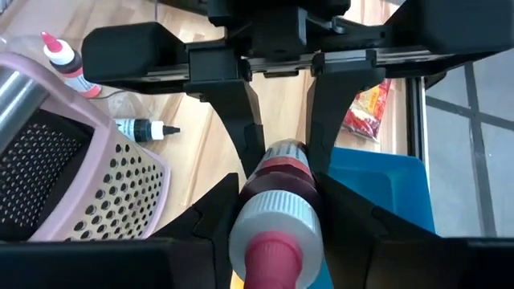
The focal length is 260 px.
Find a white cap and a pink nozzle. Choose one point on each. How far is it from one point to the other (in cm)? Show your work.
White cap: at (277, 211), depth ≈ 6.9 cm
Pink nozzle: at (274, 251), depth ≈ 6.5 cm
Difference in the image plane ≈ 0.9 cm
Depth difference = 6.9 − 6.5 = 0.4 cm
Total distance = √(difference in the image plane² + depth difference²) = √(0.9² + 0.4²) = 1.0 cm
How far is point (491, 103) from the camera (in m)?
1.755
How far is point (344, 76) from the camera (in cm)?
11.9
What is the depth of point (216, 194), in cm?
8.3
